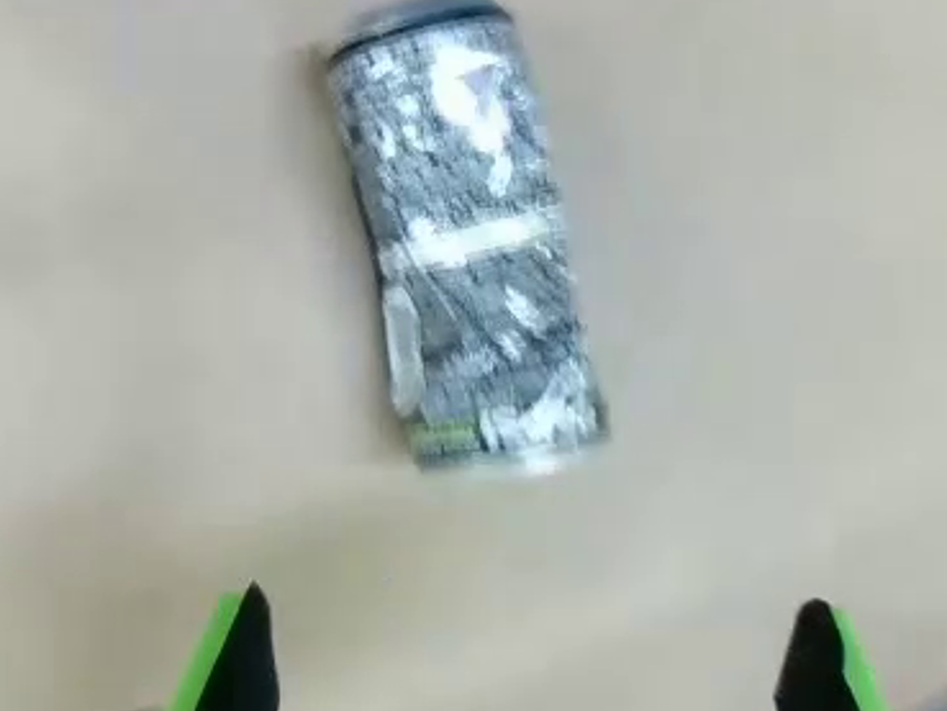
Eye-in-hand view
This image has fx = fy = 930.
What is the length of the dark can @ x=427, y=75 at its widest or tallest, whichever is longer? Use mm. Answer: 111 mm
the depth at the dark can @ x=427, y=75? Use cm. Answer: 20.7 cm
